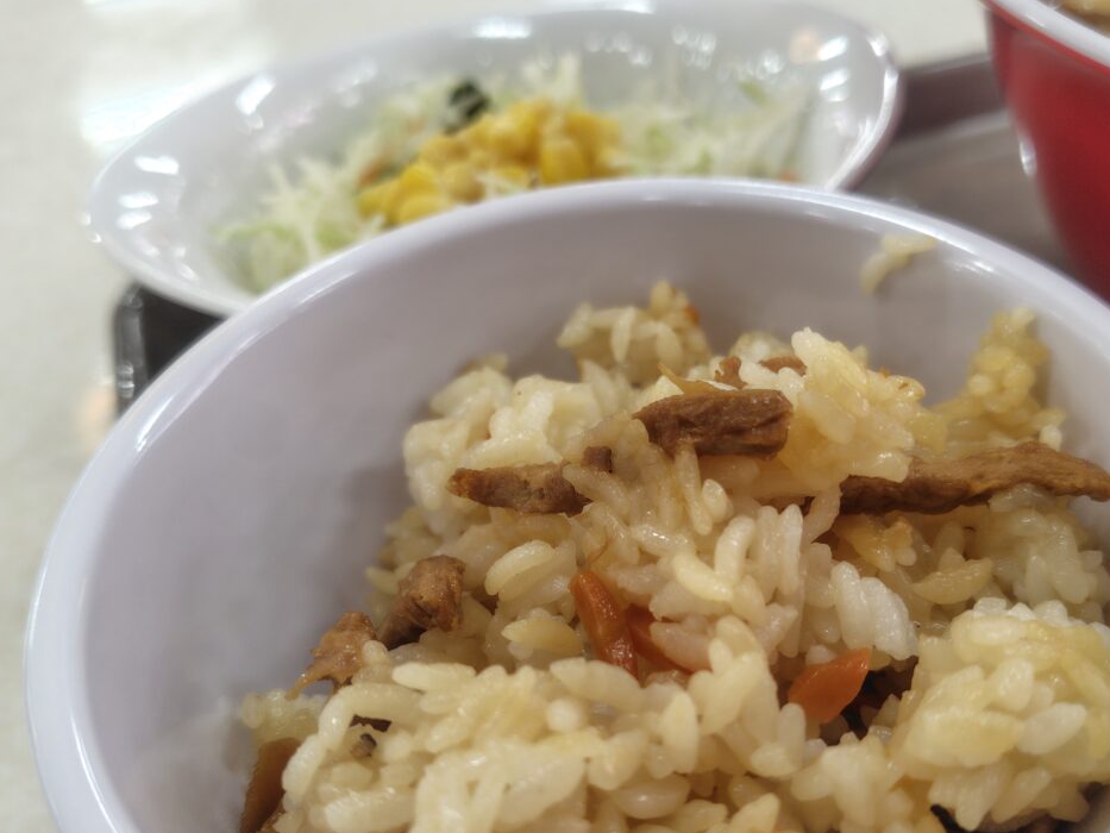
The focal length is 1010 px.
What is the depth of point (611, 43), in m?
0.20
